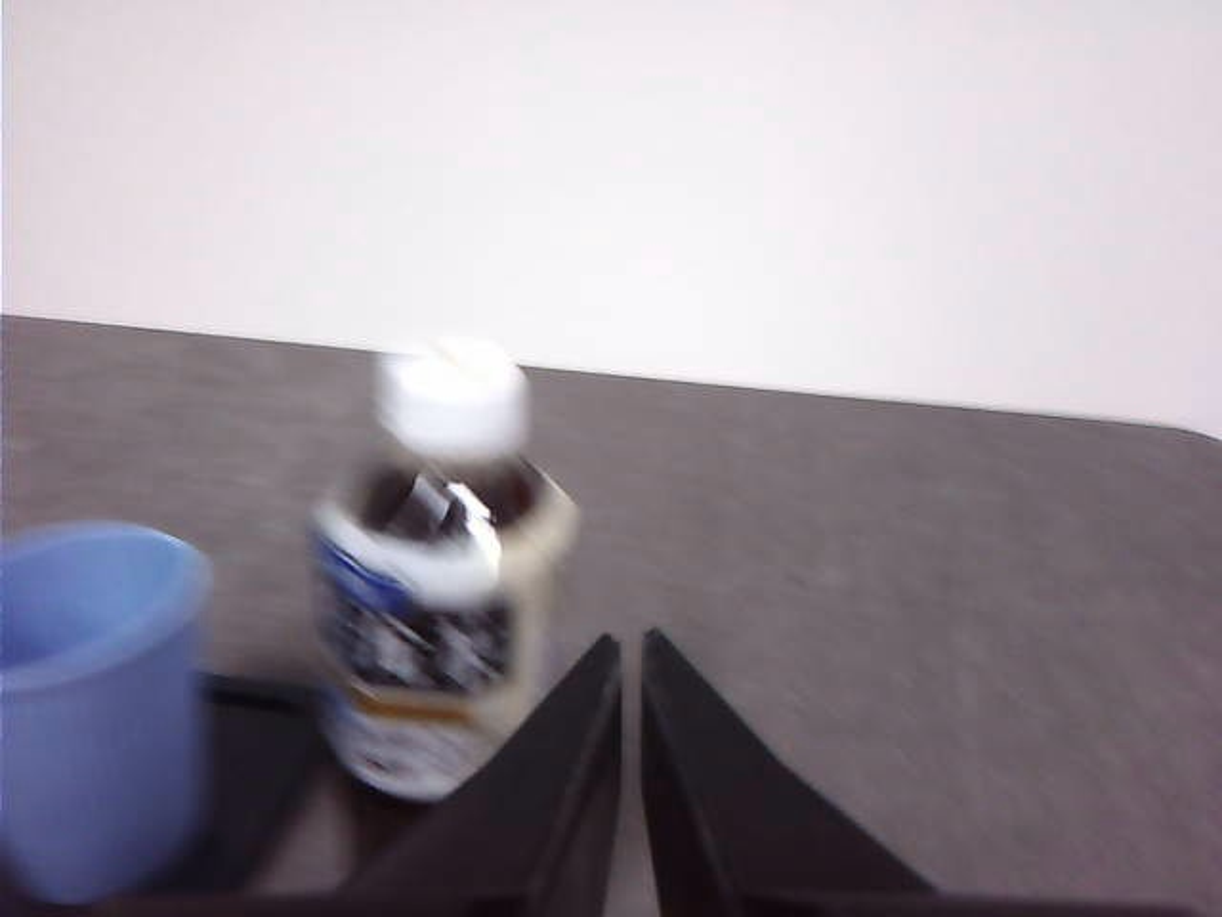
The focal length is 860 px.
Q1. How far from the camera would you say the dark tea bottle is?
A1. Approx. 8 inches.

Q2. open gripper how much for the dark tea bottle?
A2. Approx. 2 inches.

Q3. How long is the dark tea bottle from one end to the other?
A3. Approx. 5 inches.

